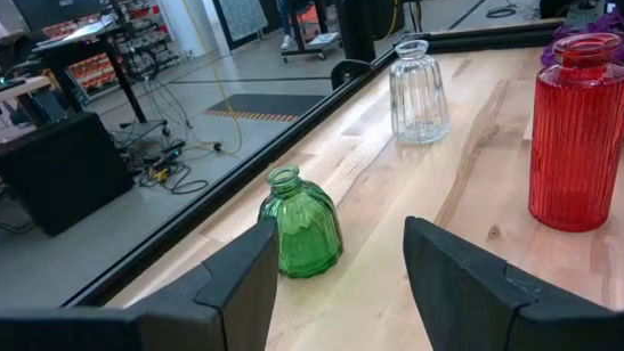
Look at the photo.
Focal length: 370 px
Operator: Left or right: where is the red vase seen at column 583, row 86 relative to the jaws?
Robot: Hmm, right.
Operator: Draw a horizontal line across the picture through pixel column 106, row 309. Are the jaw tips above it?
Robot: Yes.
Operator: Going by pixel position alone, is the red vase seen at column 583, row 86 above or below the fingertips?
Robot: The red vase seen at column 583, row 86 appears above the fingertips in the picture.
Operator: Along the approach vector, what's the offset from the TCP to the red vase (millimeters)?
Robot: The red vase: 127 mm.
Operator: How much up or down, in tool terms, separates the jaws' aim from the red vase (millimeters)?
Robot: Target offset 27 mm up.
